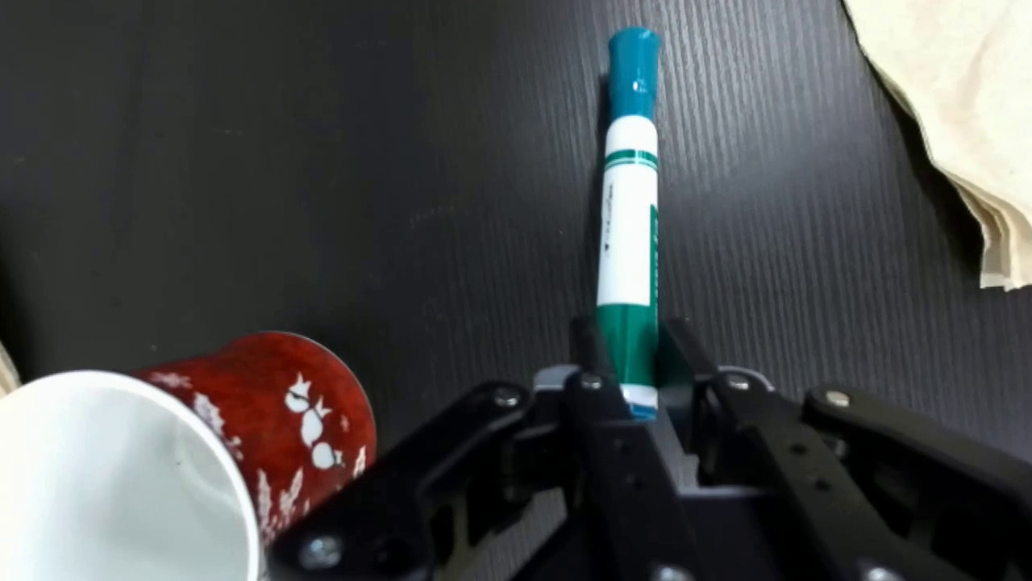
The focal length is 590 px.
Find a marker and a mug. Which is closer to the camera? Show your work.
Marker: at (629, 259), depth ≈ 18.0 cm
Mug: at (170, 461), depth ≈ 23.9 cm
Depths: 18.0 < 23.9
Closer: marker
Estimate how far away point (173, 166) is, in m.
0.248
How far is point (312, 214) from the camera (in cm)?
24.3
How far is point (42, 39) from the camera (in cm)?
25.0
